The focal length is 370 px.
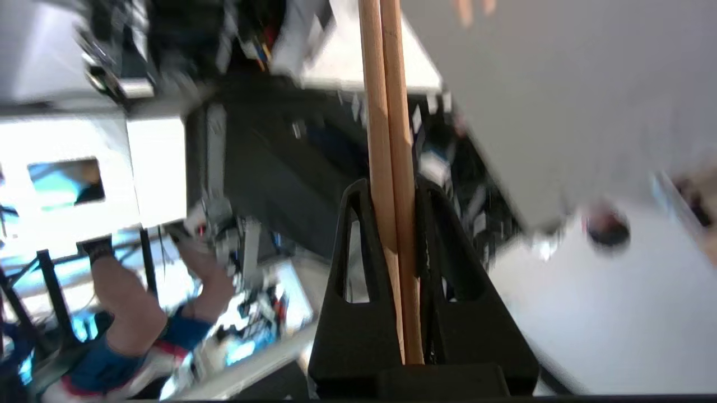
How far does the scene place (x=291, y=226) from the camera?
36.7 cm

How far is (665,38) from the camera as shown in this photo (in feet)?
0.512

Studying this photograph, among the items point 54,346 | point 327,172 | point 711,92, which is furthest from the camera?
point 54,346

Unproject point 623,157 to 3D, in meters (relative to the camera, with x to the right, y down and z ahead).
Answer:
(0.126, -0.023, 0.170)

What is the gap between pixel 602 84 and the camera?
17.1cm

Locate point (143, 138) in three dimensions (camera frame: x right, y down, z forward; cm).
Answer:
(-21.8, -6.8, 37.2)

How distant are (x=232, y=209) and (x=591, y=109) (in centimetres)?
39.8

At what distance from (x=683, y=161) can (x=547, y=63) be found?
7.5cm

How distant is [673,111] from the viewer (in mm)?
158

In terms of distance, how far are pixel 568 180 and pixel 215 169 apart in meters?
0.382

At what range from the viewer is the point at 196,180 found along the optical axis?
44.3cm

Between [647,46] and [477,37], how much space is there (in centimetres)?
7.8

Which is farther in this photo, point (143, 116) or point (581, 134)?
point (143, 116)

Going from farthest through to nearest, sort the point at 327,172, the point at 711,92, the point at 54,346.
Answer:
the point at 54,346 > the point at 327,172 > the point at 711,92

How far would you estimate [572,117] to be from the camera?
0.589 feet

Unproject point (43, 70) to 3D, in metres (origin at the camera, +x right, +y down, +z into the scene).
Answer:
(-0.481, -0.207, 0.557)

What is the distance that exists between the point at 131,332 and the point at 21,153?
3.195 feet

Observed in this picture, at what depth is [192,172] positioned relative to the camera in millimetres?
431

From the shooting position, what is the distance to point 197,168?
434mm

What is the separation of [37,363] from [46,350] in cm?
4.3

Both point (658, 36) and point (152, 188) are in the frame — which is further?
point (152, 188)

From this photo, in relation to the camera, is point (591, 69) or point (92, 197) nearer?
point (591, 69)

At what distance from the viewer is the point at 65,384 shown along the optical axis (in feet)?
3.608
